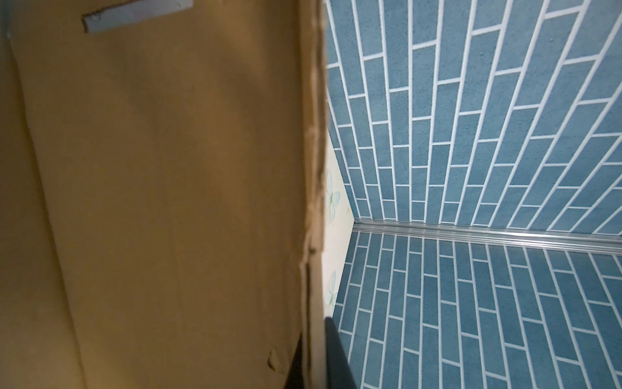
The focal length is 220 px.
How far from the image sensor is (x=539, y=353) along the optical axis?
0.467m

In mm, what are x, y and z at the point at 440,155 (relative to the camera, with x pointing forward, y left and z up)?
(501, -283, 102)

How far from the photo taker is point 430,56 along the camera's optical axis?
0.369 metres

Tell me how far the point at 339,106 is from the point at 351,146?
0.104 metres

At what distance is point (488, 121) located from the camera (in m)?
0.418

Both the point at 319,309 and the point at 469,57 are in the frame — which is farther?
the point at 469,57

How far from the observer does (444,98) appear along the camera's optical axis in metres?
0.411

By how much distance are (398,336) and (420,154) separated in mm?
431

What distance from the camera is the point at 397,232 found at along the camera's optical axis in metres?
0.732

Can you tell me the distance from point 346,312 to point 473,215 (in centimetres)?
44.0

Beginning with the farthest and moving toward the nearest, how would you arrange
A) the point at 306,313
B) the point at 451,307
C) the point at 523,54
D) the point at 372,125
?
the point at 451,307
the point at 372,125
the point at 523,54
the point at 306,313

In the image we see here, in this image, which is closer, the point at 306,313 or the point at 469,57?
the point at 306,313

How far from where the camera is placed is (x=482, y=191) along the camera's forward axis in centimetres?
54.2

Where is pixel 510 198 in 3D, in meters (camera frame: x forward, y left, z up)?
(0.534, -0.472, 0.013)

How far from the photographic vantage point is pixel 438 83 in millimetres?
395

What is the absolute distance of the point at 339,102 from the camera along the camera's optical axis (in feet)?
1.576

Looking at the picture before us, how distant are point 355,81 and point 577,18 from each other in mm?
304

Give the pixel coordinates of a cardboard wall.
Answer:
(169,169)
